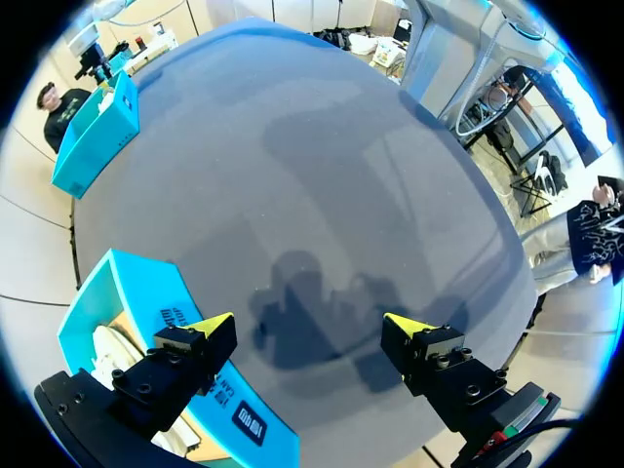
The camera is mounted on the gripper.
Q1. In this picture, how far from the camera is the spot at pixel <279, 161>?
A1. 331 millimeters.

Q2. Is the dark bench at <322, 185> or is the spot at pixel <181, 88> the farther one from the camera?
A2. The spot at pixel <181, 88> is more distant.

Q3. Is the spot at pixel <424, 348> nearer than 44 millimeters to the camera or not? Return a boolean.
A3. False

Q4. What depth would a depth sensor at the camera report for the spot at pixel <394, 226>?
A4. Around 311 millimeters.

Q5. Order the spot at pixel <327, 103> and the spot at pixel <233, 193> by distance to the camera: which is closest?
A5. Pretty sure it's the spot at pixel <233, 193>.

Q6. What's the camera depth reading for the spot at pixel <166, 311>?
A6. 196 millimeters from the camera.

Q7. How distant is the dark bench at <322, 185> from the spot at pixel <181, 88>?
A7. About 532 millimeters apart.

